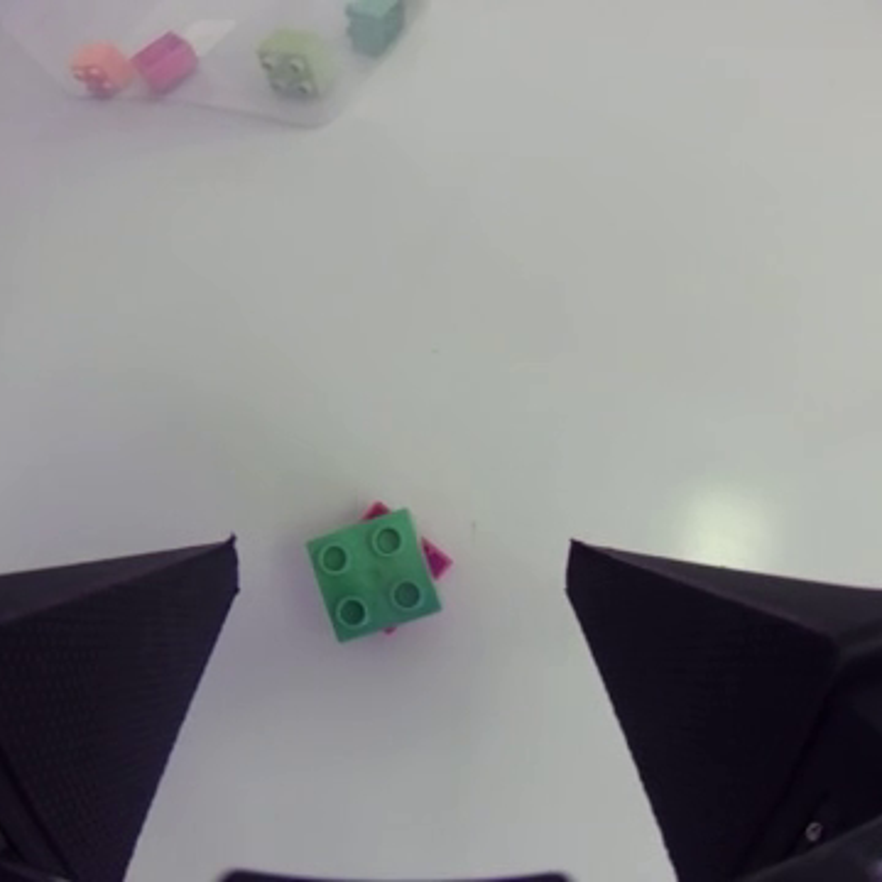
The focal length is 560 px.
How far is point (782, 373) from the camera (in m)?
0.197
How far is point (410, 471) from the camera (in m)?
0.204
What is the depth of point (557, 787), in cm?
16.5
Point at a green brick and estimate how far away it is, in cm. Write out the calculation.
Pixel: (378, 576)
Opposite edges: (319, 591), (424, 556)
Apparent size = √((424 − 319)² + (591 − 556)²) = 111 px
Physical size ≈ 3.2 cm
Depth = focal length × physical size ÷ apparent size = 560 × 3.2 ÷ 111 = 16.1 cm
